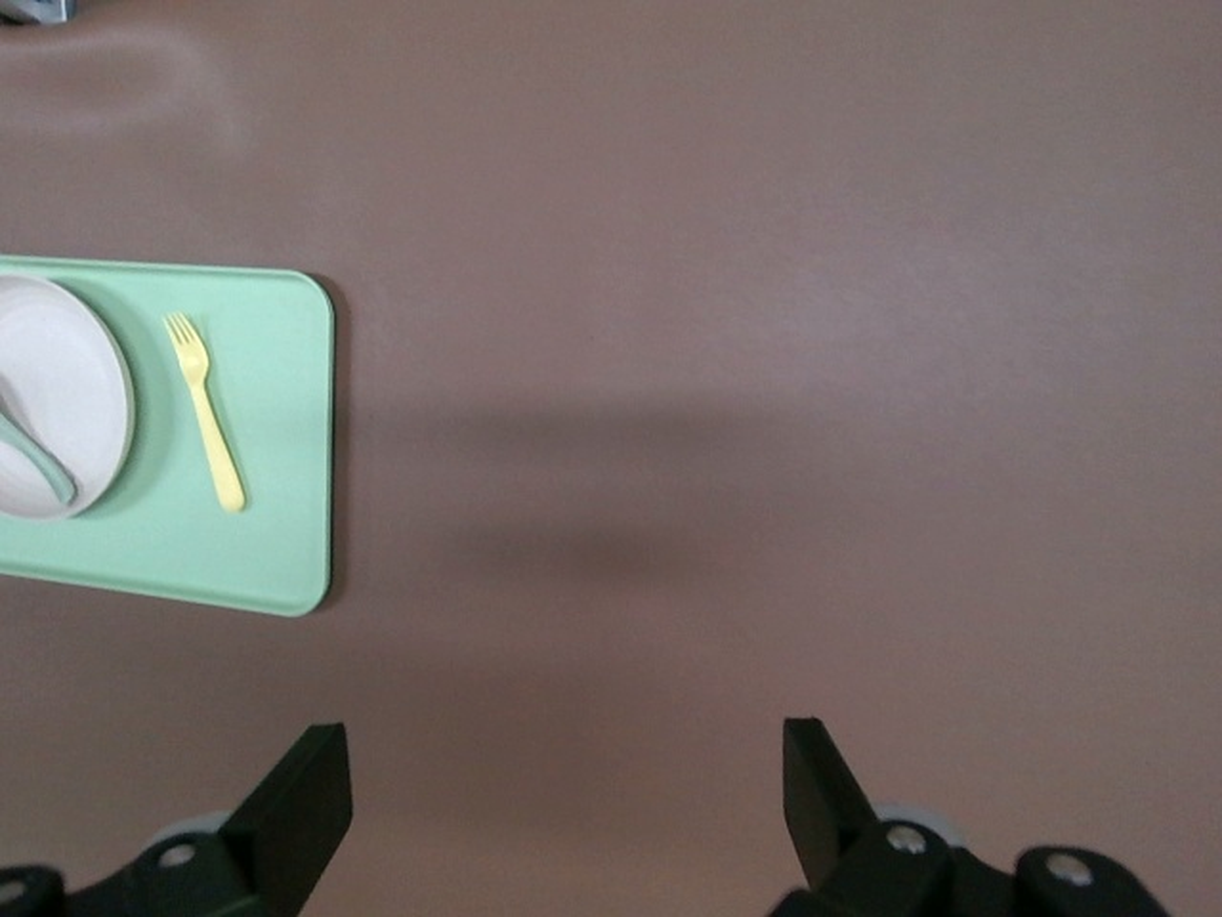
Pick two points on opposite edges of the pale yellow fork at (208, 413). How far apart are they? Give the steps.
Physical size ≈ 16.1 cm
Edge pixels: (178, 313), (238, 511)
Apparent size = √((238 − 178)² + (511 − 313)²) = 207 px
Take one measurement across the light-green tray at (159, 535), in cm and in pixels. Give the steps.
Physical size ≈ 26.7 cm
Edge pixels: (161, 594), (168, 265)
Apparent size = √((168 − 161)² + (594 − 265)²) = 329 px
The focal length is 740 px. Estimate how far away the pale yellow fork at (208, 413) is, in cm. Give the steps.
Depth = focal length × physical size ÷ apparent size = 740 × 16.1 ÷ 207 = 57.6 cm
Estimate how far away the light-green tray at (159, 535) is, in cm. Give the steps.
Depth = focal length × physical size ÷ apparent size = 740 × 26.7 ÷ 329 = 60.1 cm
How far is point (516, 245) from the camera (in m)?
0.518
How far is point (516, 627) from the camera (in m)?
0.552
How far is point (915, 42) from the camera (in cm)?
45.3
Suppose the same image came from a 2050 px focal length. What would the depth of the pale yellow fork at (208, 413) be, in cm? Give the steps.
Depth = focal length × physical size ÷ apparent size = 2050 × 16.1 ÷ 207 = 159.4 cm
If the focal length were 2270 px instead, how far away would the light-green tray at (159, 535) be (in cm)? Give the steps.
Depth = focal length × physical size ÷ apparent size = 2270 × 26.7 ÷ 329 = 184.2 cm
